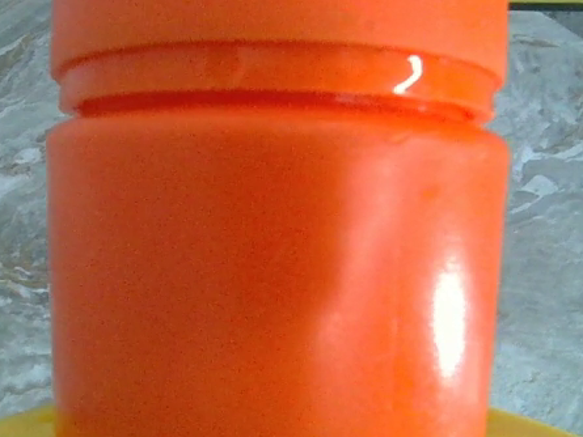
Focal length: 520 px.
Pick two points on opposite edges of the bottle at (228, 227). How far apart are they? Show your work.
Real size: about 5.2 cm
Edge pixels: (50, 227), (502, 227)
Size in the image = 502 - 50 = 452 px
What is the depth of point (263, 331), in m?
0.049
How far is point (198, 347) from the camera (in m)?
0.049
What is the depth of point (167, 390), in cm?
5.1
